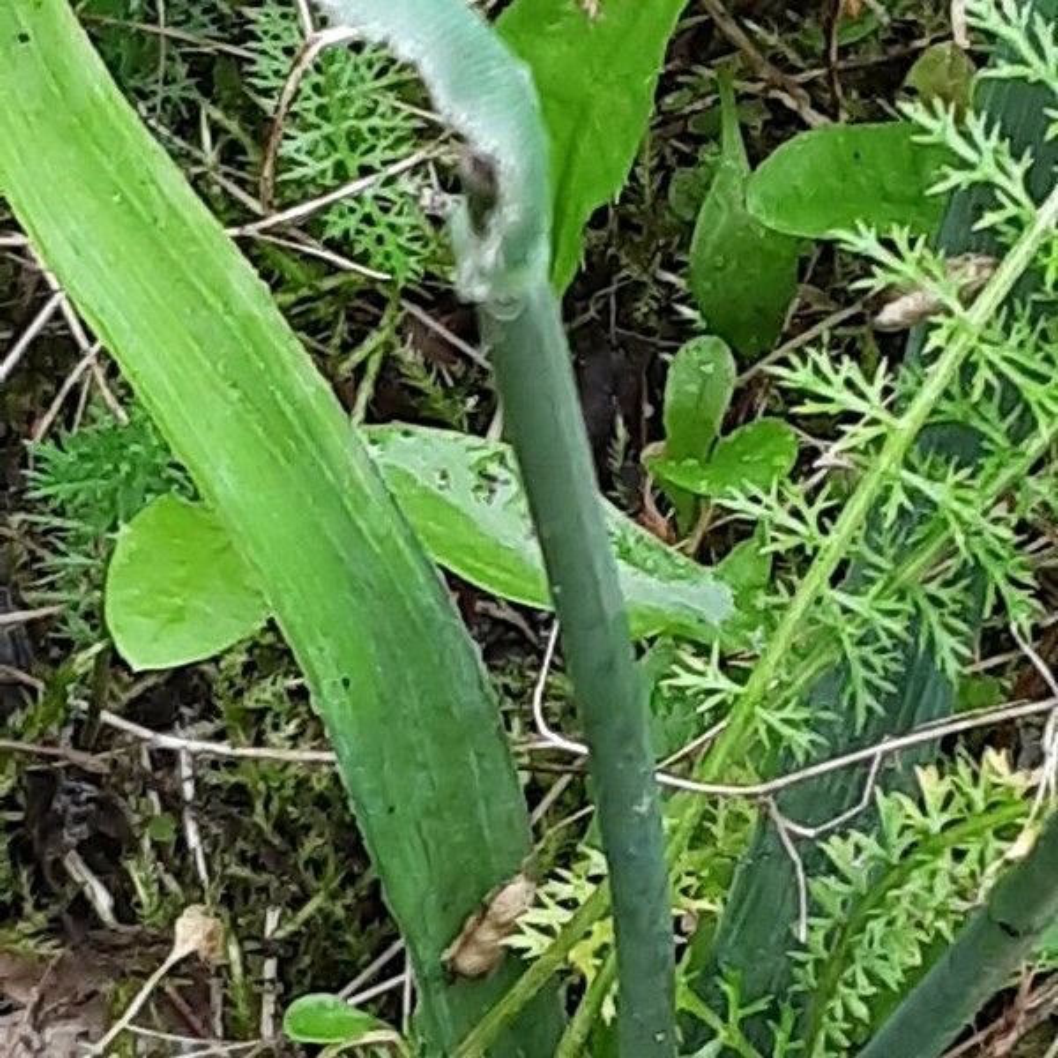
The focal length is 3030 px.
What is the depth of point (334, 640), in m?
0.328
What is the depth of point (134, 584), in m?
0.387
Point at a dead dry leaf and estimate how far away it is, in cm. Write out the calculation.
Position in the image: (928, 300)
Edges: (875, 328), (995, 260)
Apparent size = √((995 - 875)² + (328 - 260)²) = 138 px
Real size ≈ 1.5 cm
Depth = focal length × real size / apparent size = 3030 × 1.5 / 138 = 32.9 cm
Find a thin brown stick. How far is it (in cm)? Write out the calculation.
Position in the image: (212, 746)
Edges: (99, 720), (332, 762)
Apparent size = √((332 - 99)² + (762 - 720)²) = 237 px
Real size ≈ 3.2 cm
Depth = focal length × real size / apparent size = 3030 × 3.2 / 237 = 40.9 cm
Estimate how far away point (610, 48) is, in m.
0.370
